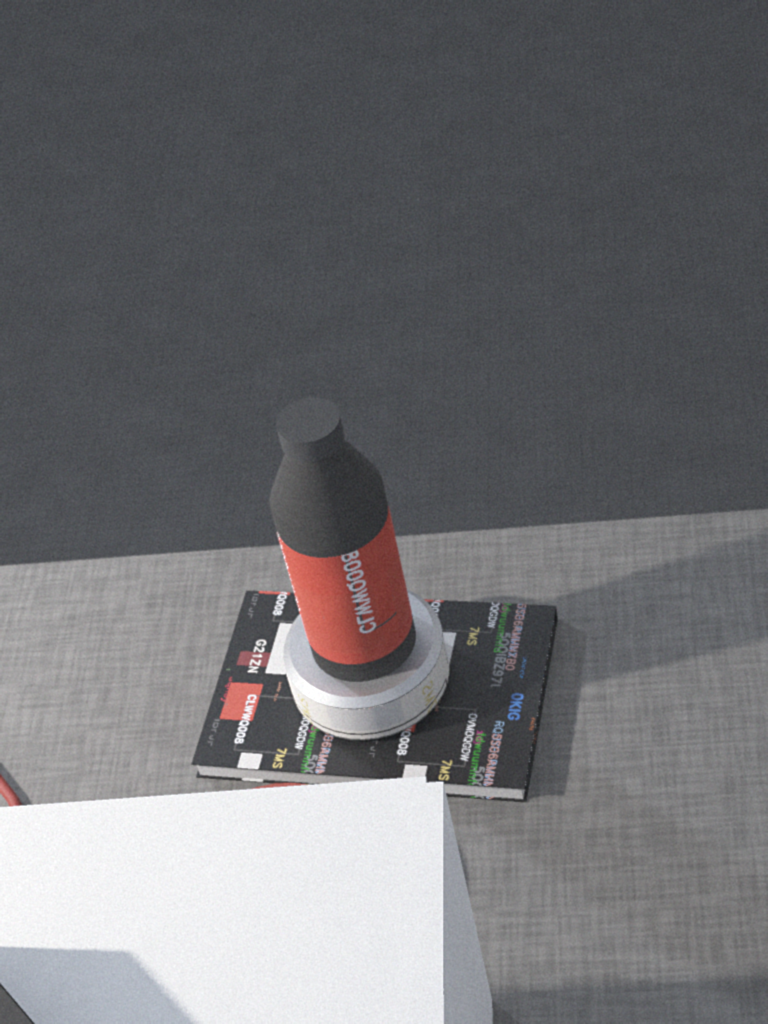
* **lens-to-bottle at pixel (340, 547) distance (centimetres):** 90.2
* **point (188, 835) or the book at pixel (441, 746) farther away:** book at pixel (441, 746)
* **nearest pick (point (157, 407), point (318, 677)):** point (318, 677)
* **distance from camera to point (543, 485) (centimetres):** 236.1
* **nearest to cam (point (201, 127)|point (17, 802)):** point (17, 802)
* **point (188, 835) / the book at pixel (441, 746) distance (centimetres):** 24.1
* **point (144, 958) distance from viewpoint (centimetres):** 73.1
